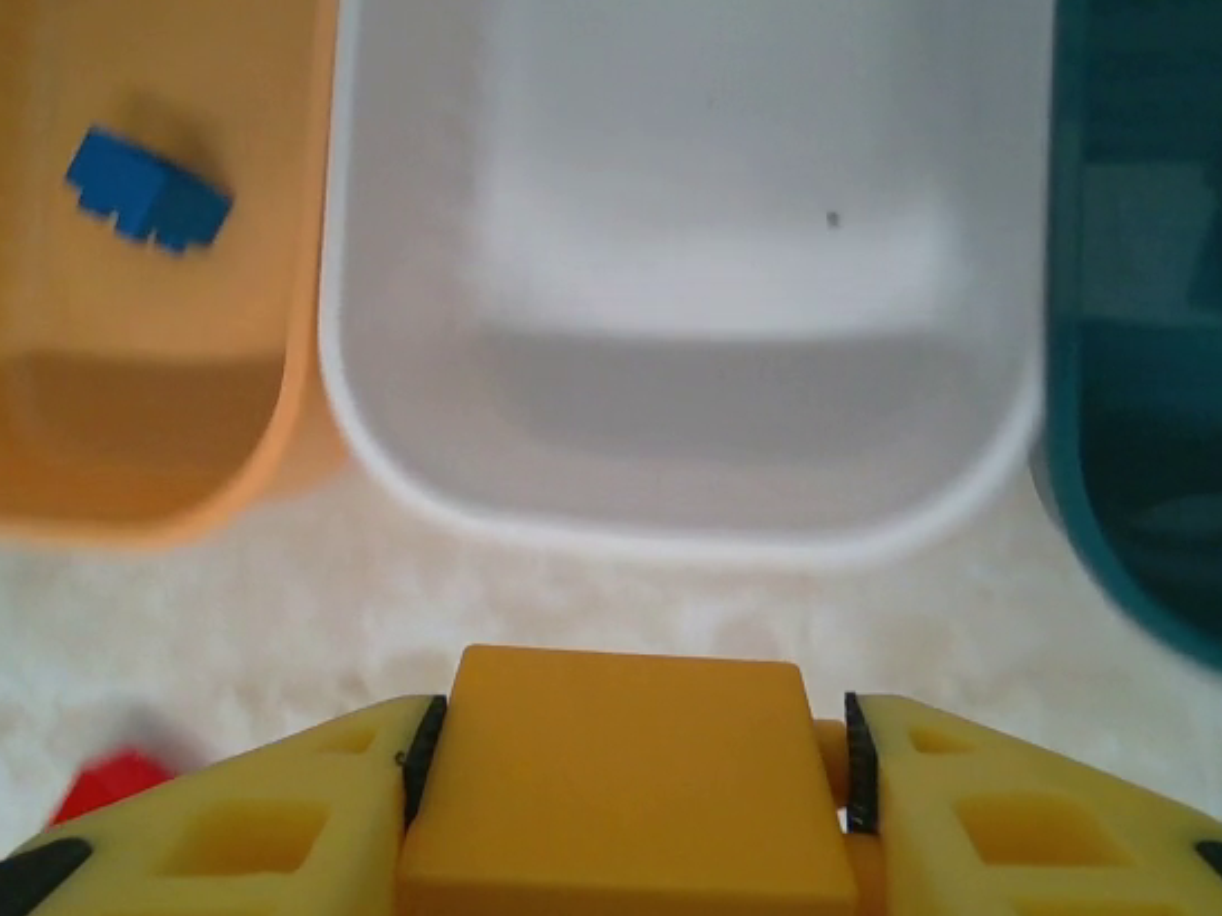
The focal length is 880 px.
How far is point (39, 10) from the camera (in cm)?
29.7
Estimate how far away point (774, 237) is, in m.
0.250
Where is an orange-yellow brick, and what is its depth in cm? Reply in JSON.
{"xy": [628, 762], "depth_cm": 8.4}
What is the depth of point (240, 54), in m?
0.286
